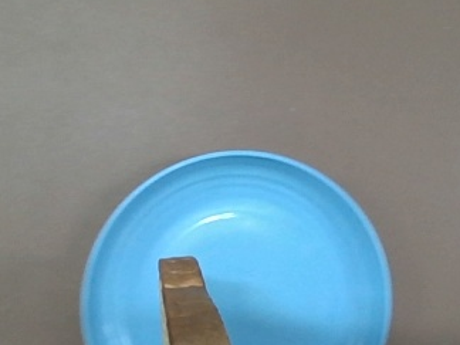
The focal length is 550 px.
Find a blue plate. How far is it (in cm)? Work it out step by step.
Pixel: (287, 250)
Opposite edges: (85, 274), (388, 324)
Apparent size = √((388 − 85)² + (324 − 274)²) = 307 px
Physical size ≈ 20.3 cm
Distance = focal length × physical size / apparent size = 550 × 20.3 / 307 = 36.4 cm
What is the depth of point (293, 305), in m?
0.379
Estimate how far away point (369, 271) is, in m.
0.374
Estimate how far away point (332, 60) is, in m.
0.375
